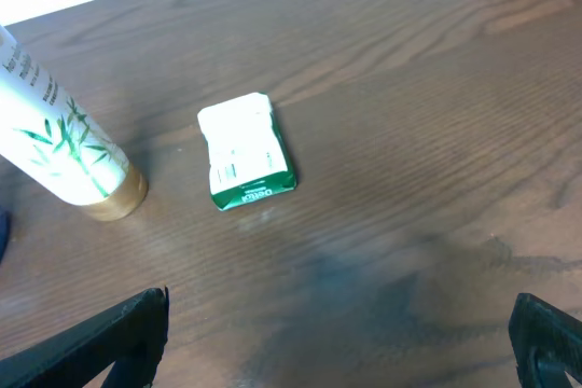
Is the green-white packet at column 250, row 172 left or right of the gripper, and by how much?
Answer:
That's 5.9 cm to the left.
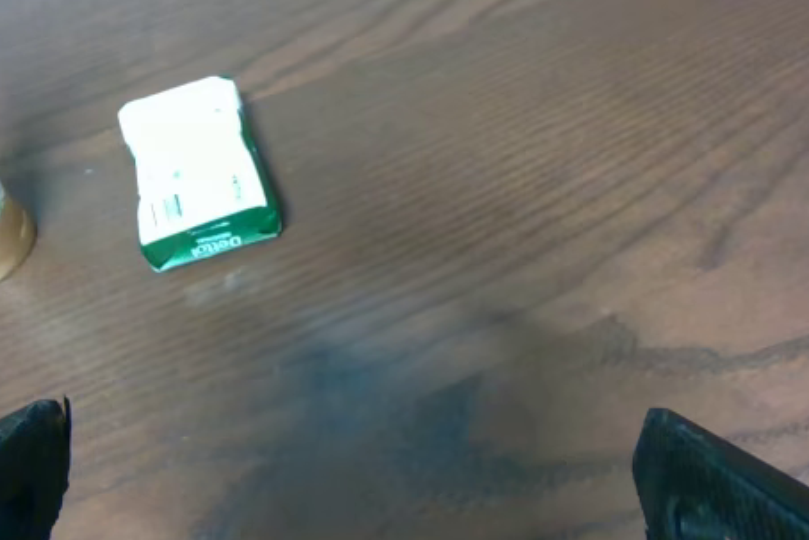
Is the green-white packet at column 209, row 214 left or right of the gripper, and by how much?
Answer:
That's 5.7 cm to the left.
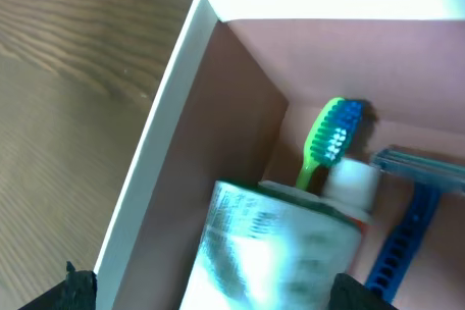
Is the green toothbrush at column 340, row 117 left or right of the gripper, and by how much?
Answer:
That's 5.2 cm to the right.
